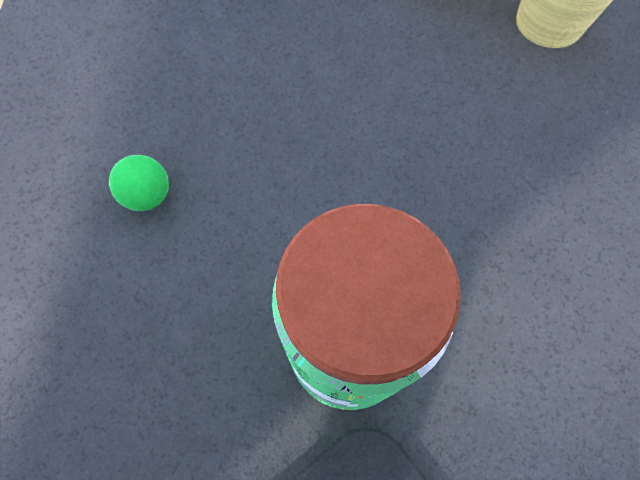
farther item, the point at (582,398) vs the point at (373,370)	the point at (582,398)
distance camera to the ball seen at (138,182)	0.316 m
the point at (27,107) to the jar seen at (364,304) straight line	0.357 m
